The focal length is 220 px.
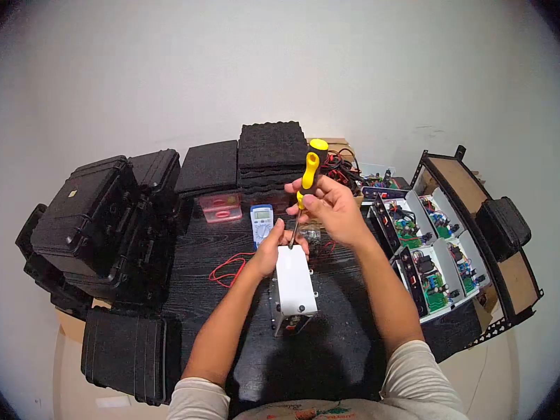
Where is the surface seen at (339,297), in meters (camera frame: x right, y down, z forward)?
(0.164, 0.243, 0.543)

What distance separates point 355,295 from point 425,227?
1.043 ft

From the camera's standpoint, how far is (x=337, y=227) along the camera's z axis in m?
0.314

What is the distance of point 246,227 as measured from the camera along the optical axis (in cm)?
72.8

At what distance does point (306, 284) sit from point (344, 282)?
0.262 metres

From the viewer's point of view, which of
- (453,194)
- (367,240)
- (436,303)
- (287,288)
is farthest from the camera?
(453,194)

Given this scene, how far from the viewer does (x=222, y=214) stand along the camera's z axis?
0.715 m

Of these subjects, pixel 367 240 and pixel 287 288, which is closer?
pixel 367 240

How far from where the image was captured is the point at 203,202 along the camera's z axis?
0.666 meters

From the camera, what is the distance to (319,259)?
62.4cm

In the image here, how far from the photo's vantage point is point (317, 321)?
0.498m

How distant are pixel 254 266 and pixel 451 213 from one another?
699mm

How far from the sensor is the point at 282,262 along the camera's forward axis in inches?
15.54

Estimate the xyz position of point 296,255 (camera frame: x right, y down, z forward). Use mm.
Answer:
(31, 87, 407)

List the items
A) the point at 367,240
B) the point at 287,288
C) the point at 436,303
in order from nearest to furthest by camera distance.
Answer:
1. the point at 367,240
2. the point at 287,288
3. the point at 436,303

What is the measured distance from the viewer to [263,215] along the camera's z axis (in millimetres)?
632

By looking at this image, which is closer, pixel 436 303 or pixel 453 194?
pixel 436 303

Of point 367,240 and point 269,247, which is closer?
point 367,240

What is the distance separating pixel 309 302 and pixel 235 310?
14.1cm

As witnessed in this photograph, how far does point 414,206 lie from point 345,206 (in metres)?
0.479

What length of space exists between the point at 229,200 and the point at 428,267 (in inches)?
25.63

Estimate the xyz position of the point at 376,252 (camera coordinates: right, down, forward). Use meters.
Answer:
(0.157, 0.069, 0.319)

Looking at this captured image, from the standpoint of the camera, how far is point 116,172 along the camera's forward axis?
0.353 m
